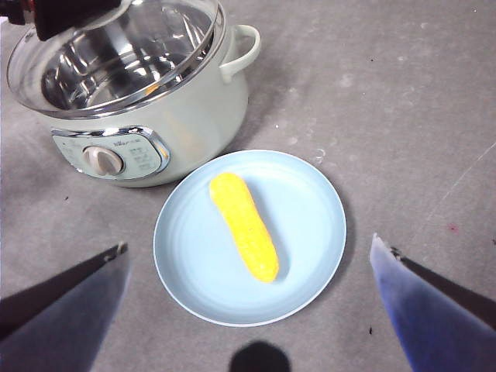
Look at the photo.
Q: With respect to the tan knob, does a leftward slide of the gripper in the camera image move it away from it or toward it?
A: Toward it.
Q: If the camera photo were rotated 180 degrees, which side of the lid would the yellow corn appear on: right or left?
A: Left.
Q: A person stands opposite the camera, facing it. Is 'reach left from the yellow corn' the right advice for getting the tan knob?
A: No.
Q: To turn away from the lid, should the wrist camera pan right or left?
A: Right.
